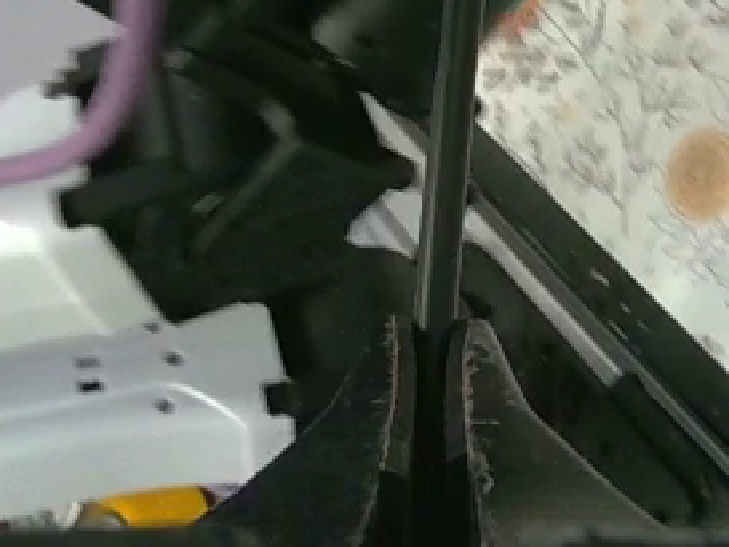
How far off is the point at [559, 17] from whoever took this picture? Approximately 0.52 m
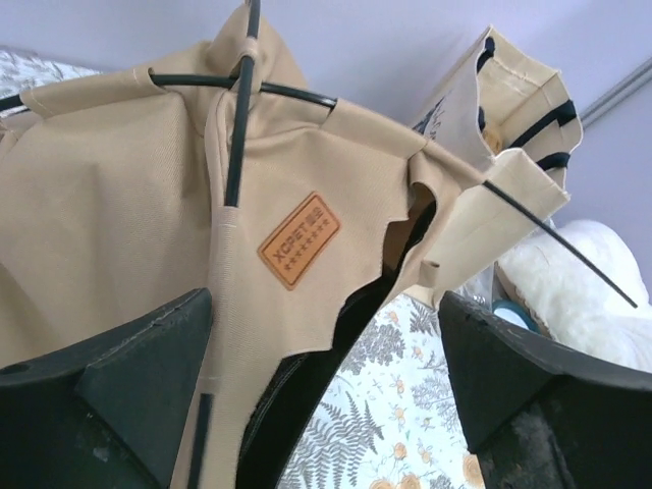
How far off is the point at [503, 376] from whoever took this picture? Approximately 0.09 m
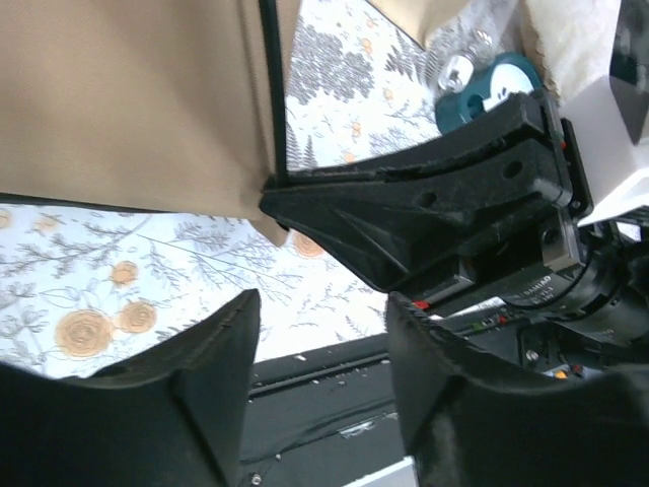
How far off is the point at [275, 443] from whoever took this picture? Approximately 0.39 m
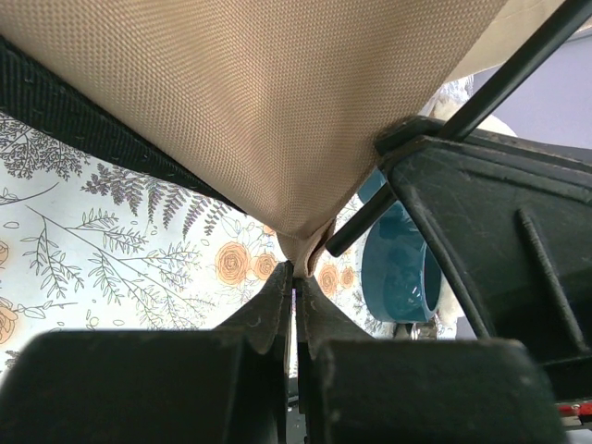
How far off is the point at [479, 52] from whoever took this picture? Approximately 0.37 m
